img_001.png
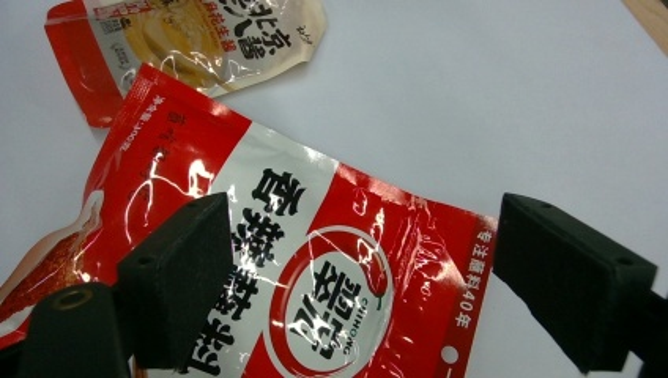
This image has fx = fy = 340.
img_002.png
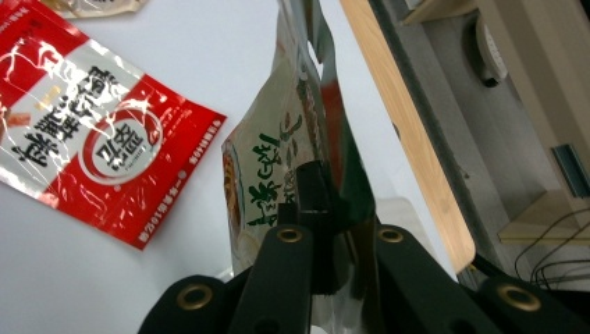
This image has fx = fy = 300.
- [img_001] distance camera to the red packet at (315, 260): 18.9 centimeters
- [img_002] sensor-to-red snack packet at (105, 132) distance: 29.2 centimeters
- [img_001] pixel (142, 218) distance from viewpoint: 16.6 centimeters
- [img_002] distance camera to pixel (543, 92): 112.6 centimeters
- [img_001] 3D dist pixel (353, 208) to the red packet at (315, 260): 3.8 centimeters
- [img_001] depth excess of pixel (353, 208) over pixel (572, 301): 13.0 centimeters
